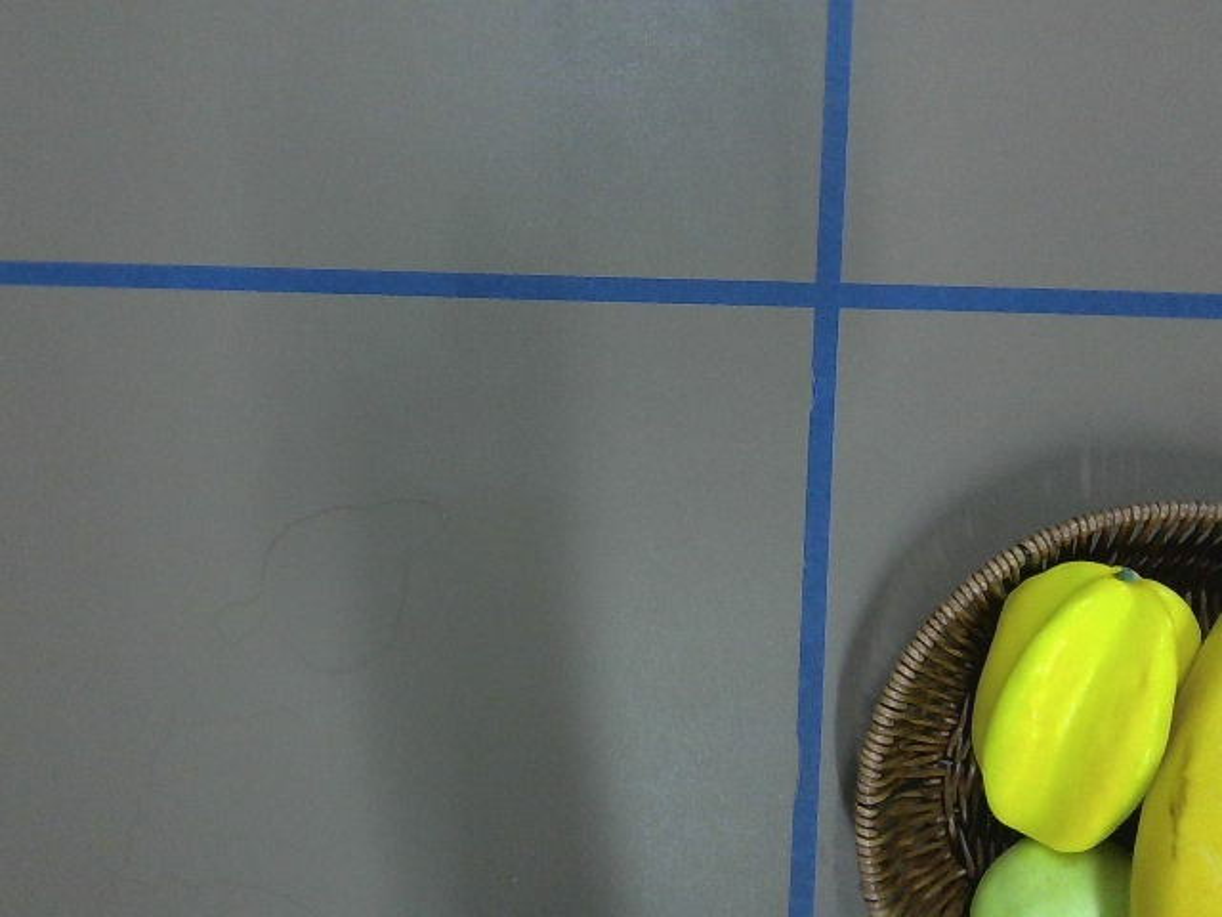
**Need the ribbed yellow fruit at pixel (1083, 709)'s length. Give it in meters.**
0.10 meters

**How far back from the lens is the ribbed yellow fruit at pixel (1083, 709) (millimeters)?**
287 millimeters

